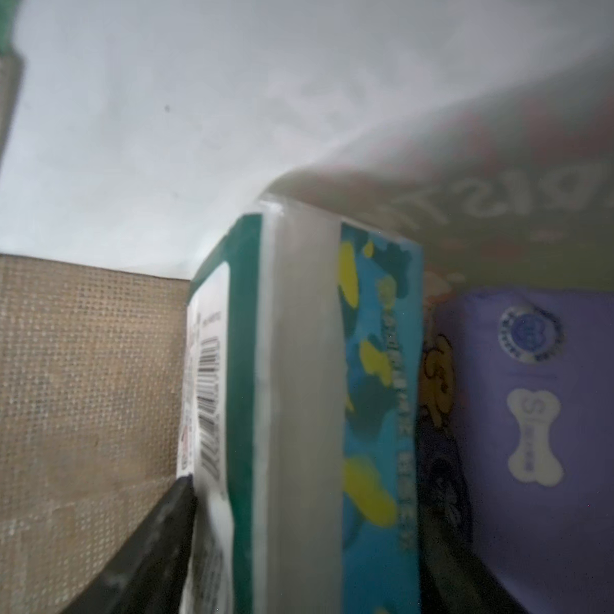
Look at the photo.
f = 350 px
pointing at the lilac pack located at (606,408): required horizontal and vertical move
Needs 7.8 cm to the right and 2.7 cm up to point at the lilac pack located at (606,408).
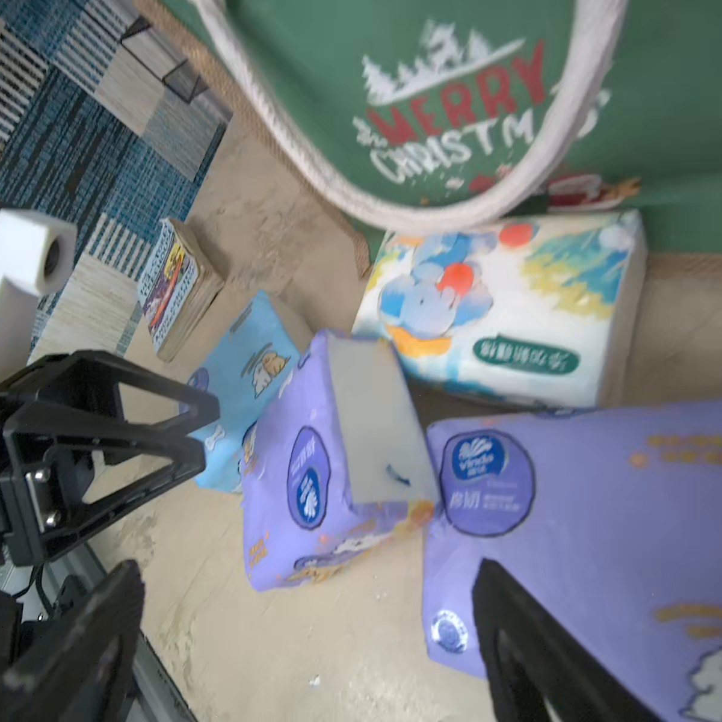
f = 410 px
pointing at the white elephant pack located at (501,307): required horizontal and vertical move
Needs 9.6 cm to the right and 1.8 cm up to point at the white elephant pack located at (501,307).
